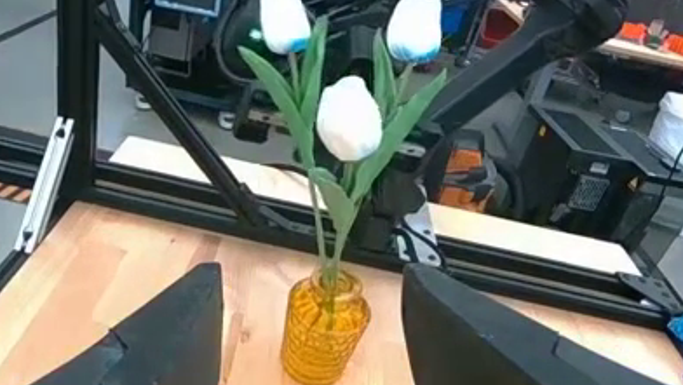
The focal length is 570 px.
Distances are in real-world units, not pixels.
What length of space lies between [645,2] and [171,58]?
8.590 feet

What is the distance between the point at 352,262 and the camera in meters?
0.68

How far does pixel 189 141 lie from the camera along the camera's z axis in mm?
611

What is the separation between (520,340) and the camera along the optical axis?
0.257ft

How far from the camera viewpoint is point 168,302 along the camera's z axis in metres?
0.08

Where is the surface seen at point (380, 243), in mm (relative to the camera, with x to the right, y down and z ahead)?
(43, 60, 683)

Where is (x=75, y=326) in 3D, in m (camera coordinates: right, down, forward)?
(-0.243, 0.123, 0.489)

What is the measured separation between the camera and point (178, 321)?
76mm

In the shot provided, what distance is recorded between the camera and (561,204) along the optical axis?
2249 millimetres

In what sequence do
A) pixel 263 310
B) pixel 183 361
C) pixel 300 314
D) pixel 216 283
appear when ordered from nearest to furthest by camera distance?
pixel 183 361 < pixel 216 283 < pixel 300 314 < pixel 263 310

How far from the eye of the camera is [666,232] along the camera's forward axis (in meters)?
2.44

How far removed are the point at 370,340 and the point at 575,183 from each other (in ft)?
6.03

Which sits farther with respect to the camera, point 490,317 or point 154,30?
point 154,30

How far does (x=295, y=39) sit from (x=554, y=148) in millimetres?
2025

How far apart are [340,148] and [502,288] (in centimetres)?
35.1

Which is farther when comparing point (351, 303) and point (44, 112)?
point (44, 112)

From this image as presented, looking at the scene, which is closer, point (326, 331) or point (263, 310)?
point (326, 331)

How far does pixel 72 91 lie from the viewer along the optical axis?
577mm

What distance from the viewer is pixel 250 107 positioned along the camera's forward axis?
1.496 ft

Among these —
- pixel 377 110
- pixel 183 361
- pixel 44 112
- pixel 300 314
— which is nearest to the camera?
pixel 183 361

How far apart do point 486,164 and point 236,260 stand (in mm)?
1503

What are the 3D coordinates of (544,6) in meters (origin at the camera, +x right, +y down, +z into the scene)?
(0.209, -0.196, 0.623)

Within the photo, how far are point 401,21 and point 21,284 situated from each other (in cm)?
42.7
